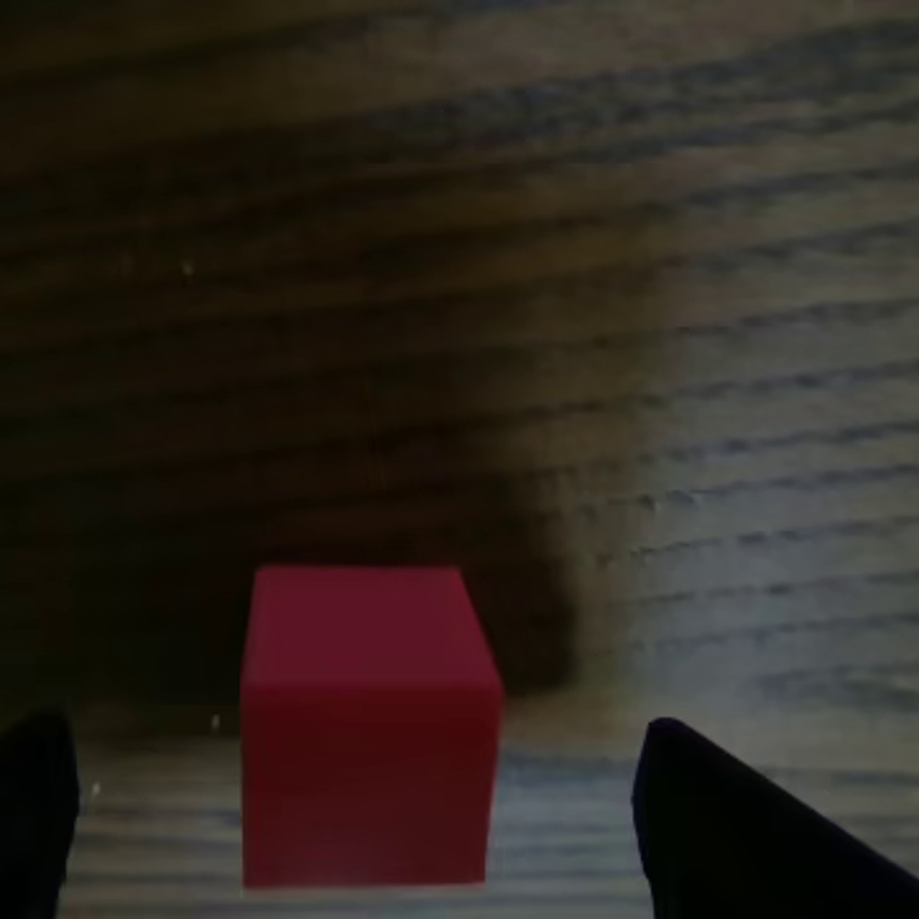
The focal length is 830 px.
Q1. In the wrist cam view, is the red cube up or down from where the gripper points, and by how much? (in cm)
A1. 1.9 cm up

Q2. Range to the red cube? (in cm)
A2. roughly 7.7 cm

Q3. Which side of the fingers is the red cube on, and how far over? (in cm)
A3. 0.3 cm to the right

